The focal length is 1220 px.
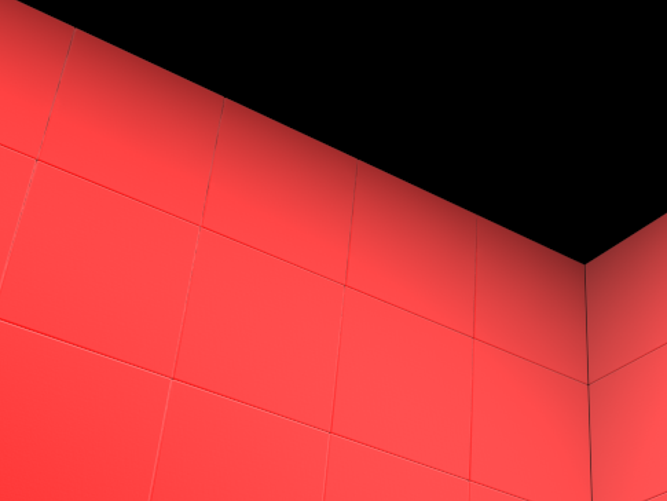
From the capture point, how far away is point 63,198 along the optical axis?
338 centimetres

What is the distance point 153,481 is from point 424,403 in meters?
0.95

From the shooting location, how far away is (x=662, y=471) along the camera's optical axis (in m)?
3.71

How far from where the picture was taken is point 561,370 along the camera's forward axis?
414 cm

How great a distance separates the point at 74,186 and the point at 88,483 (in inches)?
33.2

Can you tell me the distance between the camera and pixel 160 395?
3.27 metres

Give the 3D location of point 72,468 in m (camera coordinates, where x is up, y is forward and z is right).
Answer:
(-0.54, 3.05, -0.64)

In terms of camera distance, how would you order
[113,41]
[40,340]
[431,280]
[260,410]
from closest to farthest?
[40,340], [260,410], [113,41], [431,280]

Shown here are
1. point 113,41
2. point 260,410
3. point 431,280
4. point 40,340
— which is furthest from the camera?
point 431,280

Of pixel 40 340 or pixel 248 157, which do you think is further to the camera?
pixel 248 157

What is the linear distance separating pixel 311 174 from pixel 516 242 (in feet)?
2.77

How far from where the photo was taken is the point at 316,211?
3.86 m

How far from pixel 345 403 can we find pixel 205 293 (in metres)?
0.52

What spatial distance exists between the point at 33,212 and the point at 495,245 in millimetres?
1655

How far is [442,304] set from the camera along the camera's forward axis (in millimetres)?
3976

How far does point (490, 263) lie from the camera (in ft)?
13.7

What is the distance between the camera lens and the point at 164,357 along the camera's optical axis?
3330 millimetres

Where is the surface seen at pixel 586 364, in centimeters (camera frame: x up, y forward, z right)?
(-40, 423, 89)

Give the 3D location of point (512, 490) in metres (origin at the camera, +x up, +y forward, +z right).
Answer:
(-0.75, 3.78, 0.56)

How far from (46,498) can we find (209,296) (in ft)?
2.54

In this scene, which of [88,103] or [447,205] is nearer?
[88,103]

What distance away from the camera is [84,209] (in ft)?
11.2

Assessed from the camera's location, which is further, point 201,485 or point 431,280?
point 431,280
